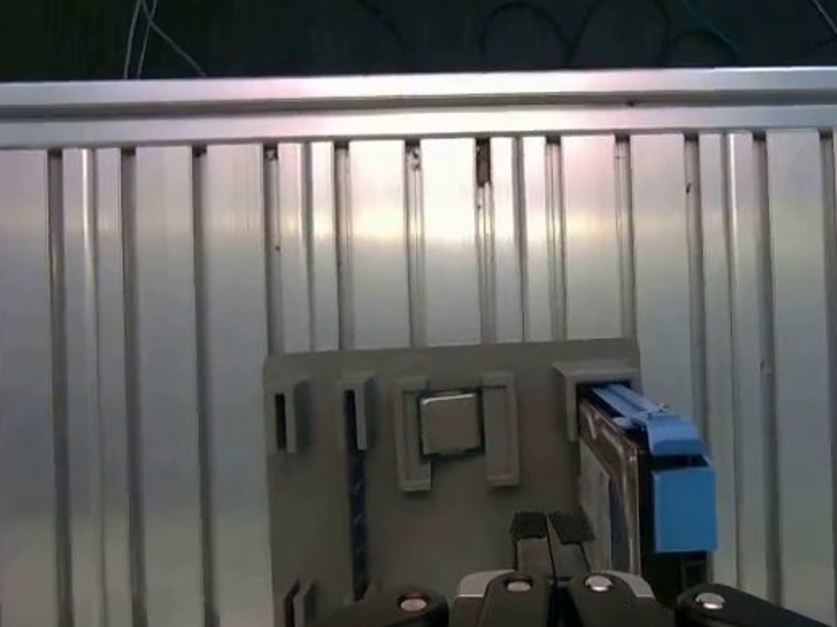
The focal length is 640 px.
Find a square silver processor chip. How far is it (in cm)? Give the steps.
Location: (449, 423)
Endpoints: (448, 392), (451, 455)
Size in the image = √((451 − 448)² + (455 − 392)²) = 63 px
Actual size ≈ 3.4 cm
Depth = focal length × actual size / size in the image = 640 × 3.4 / 63 = 34.5 cm
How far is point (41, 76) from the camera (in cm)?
119.6
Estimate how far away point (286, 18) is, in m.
1.21
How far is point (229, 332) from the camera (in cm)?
35.7
